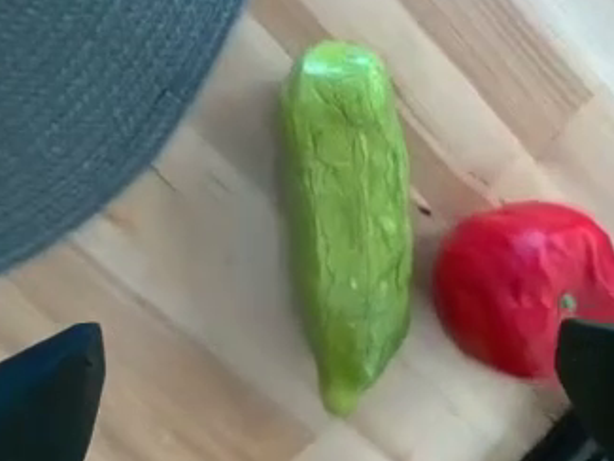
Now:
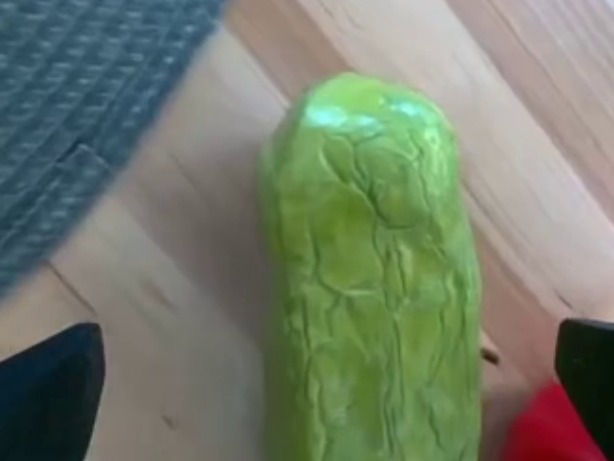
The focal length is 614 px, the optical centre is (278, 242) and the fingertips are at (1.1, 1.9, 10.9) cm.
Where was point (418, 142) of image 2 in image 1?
[365, 80]
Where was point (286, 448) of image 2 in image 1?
[303, 259]
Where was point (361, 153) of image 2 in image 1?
[336, 88]
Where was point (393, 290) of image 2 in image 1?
[358, 160]
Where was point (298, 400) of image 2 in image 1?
[309, 227]
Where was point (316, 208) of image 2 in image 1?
[312, 117]
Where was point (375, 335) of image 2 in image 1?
[348, 186]
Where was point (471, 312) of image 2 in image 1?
[402, 174]
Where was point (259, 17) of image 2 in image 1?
[268, 3]
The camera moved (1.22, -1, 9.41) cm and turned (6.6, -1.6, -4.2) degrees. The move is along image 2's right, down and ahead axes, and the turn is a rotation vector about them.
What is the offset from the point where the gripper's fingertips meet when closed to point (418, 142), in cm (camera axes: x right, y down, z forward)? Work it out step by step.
In image 1: (365, 80)
Lens distortion: small
Corrected for the turn = (365, 80) rotated by (-6.6, 1.6, 4.2) degrees = (389, 160)
Disparity in x = 389 - 418 = -29 px
Pixels from centre = 389 - 278 = 111 px
Depth = (focal length * move right - pixels from centre * move ahead) / disparity = (614 * 1.22 - 111 * 9.41) / (-29) = (749.08 - 1044.51) / (-29) = -295.43 / (-29) = 10.2 cm
Right of the camera = (x - centre x) * depth / focal length = (418 - 278) * 10.2 / 614 = 2.3 cm
Down from the camera = (y - centre y) * depth / focal length = (142 - 242) * 10.2 / 614 = -1.7 cm
From the fingertips = (right, down, depth) - fingertips = (2.3, -1.7, 10.2) - (1.1, 1.9, 10.9) = (1.2, -3.6, -0.7) cm
Between the fingers? no
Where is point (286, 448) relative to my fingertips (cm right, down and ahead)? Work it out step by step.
In image 1: (303, 259)
Lens distortion: small
Corrected for the turn = (303, 259) rotated by (-6.6, 1.6, 4.2) degrees = (317, 333)
Disparity in y = 333 - 448 = -115 px
Pixels from centre = 333 - 242 = 91 px
Depth = (focal length * move down - pixels from centre * move ahead) / disparity = (614 * (-1) - 91 * 9.41) / (-115) = (-614 - 856.31) / (-115) = -1470.31 / (-115) = 12.8 cm
Right of the camera = (x - centre x) * depth / focal length = (286 - 278) * 12.8 / 614 = 0.2 cm
Down from the camera = (y - centre y) * depth / focal length = (448 - 242) * 12.8 / 614 = 4.3 cm
From the fingertips = (right, down, depth) - fingertips = (0.2, 4.3, 12.8) - (1.1, 1.9, 10.9) = (-0.9, 2.4, 1.9) cm
Between the fingers? no
